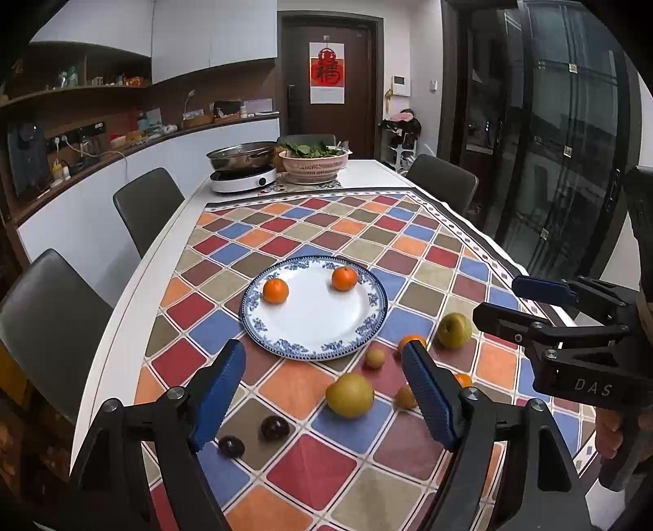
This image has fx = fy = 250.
Q1. in this photo, which way does the induction cooker at (244, 170) have to slide to end up at the blue-and-white plate at (366, 322): right or left?
A1. right

Q2. Is the blue-and-white plate at (366, 322) too wide to go between the gripper's fingers at their full opening of 0.1 meters?
A2. yep

Q3. Which way in the image, up or down, should the robot move the induction cooker at (244, 170) to put it at the blue-and-white plate at (366, 322)?
A3. down

Q4. If the blue-and-white plate at (366, 322) stays put, does the induction cooker at (244, 170) need a nudge closer to the camera or farther from the camera to meet it?
A4. closer

